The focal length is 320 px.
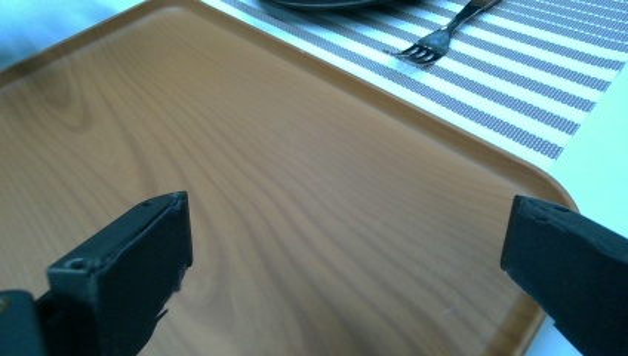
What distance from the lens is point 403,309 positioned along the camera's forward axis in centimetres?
13.2

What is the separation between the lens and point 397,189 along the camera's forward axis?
0.166 m

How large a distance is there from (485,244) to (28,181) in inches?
10.40

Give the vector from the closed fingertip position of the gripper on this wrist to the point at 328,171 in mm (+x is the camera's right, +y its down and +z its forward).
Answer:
(-1, -10, 65)

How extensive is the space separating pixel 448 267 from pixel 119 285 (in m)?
0.126

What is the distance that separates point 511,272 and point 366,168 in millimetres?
97

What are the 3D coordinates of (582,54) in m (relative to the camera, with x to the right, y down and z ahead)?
(0.181, -0.083, 0.215)

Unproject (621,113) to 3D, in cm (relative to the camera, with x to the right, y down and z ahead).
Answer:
(17.6, -3.7, 18.3)

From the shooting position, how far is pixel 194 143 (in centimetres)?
20.3

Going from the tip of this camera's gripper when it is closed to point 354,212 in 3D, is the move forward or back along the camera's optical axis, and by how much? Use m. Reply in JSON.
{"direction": "forward", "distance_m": 0.049}

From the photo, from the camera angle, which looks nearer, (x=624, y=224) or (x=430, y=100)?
(x=624, y=224)

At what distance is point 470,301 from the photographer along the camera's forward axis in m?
0.131

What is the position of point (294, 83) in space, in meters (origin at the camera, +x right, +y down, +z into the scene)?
(-0.014, -0.066, 0.225)

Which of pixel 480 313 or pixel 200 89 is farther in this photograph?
pixel 200 89

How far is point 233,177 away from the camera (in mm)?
184

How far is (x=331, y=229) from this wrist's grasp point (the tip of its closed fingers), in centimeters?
4.9

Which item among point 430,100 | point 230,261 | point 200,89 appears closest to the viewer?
point 230,261

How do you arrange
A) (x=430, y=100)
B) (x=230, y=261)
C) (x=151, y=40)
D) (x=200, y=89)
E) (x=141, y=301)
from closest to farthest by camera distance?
1. (x=141, y=301)
2. (x=230, y=261)
3. (x=430, y=100)
4. (x=200, y=89)
5. (x=151, y=40)

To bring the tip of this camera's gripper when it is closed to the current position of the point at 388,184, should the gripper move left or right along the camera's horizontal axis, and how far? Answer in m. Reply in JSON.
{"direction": "right", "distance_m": 0.030}

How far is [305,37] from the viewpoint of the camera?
26.4 centimetres

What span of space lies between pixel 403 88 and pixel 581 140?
0.339ft

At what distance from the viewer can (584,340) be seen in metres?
0.067

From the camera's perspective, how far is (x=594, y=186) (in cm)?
15.9

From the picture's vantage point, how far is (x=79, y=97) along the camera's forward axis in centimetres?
24.8

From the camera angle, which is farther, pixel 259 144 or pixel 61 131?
pixel 61 131

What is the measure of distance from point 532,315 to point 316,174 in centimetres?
11.4

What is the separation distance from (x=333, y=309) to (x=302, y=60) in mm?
170
